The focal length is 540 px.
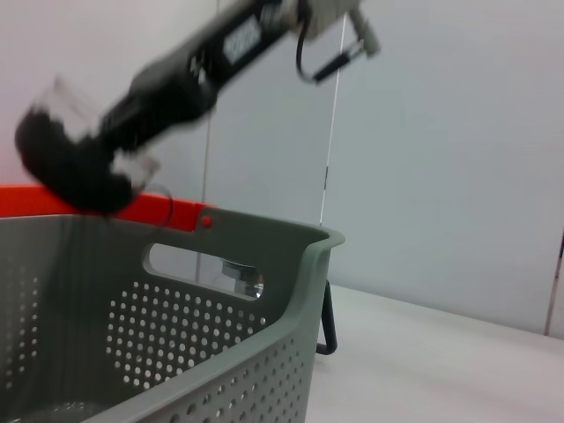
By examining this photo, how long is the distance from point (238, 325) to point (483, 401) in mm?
315

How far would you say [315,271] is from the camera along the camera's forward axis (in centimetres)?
28.8

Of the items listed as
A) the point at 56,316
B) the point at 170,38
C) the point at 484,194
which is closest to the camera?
the point at 56,316

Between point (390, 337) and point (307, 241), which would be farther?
point (390, 337)

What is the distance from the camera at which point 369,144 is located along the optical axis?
3.099ft

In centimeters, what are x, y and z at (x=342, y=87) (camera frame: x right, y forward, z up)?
(11.7, 95.6, 22.6)

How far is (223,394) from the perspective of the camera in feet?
0.762

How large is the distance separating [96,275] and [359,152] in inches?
23.85

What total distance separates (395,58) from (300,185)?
0.889ft

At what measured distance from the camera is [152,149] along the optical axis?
0.560m

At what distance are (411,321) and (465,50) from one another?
435 millimetres

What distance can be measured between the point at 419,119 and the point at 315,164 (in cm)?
18.9

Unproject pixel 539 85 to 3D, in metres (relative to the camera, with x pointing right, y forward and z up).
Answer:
(0.397, 0.818, 0.195)

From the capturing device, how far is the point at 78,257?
448 millimetres

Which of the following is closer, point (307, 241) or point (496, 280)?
point (307, 241)

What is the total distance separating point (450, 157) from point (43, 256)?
26.29 inches

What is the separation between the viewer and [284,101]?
0.786 m

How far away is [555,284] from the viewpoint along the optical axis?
32.70 inches

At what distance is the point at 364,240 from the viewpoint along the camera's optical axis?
0.964 m

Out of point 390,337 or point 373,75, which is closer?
point 390,337

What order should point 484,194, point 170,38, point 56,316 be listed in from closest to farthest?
point 56,316 < point 170,38 < point 484,194

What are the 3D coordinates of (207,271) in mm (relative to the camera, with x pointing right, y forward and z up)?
(-85, 662, -70)

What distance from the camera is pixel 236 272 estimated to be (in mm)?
593
